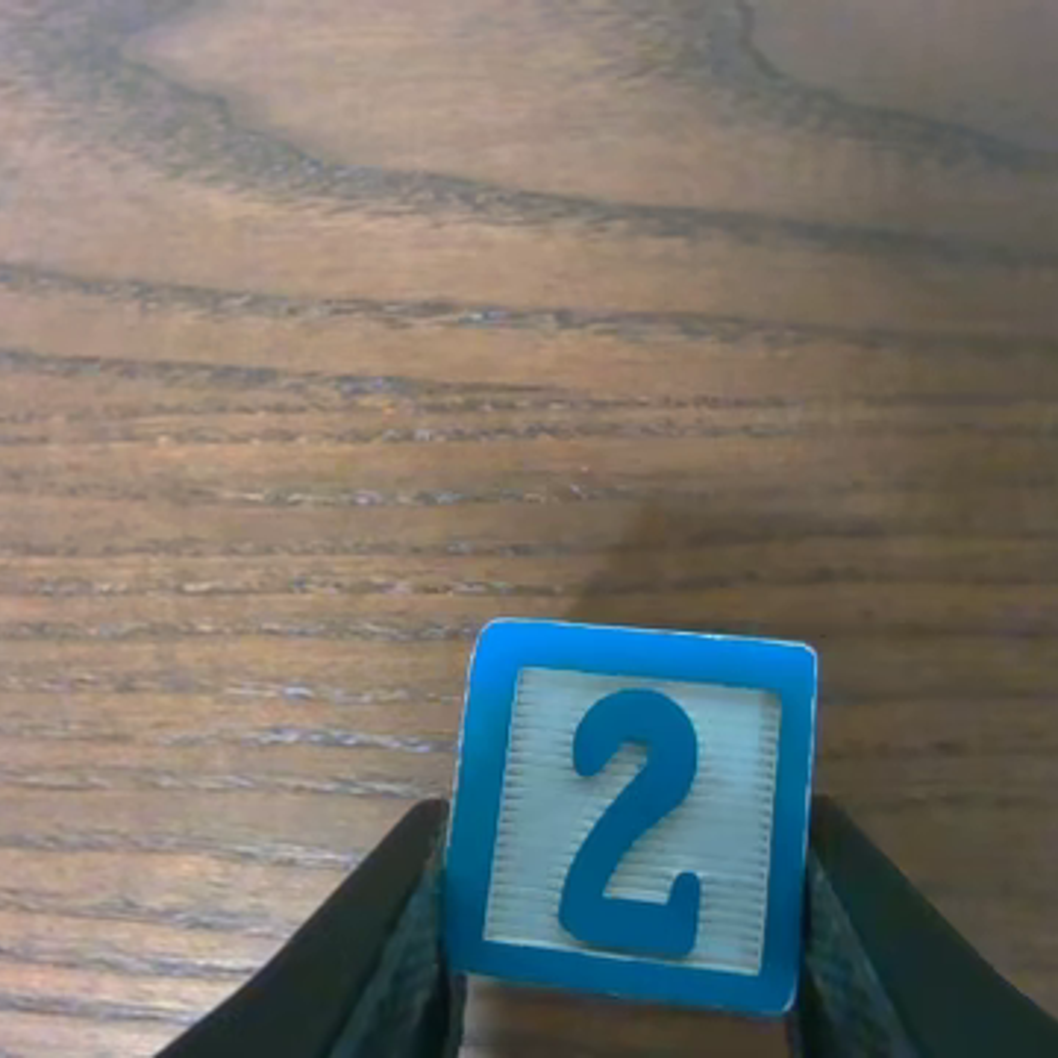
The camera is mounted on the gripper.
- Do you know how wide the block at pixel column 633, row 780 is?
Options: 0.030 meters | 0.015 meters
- 0.030 meters
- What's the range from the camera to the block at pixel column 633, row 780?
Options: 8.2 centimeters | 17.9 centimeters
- 8.2 centimeters
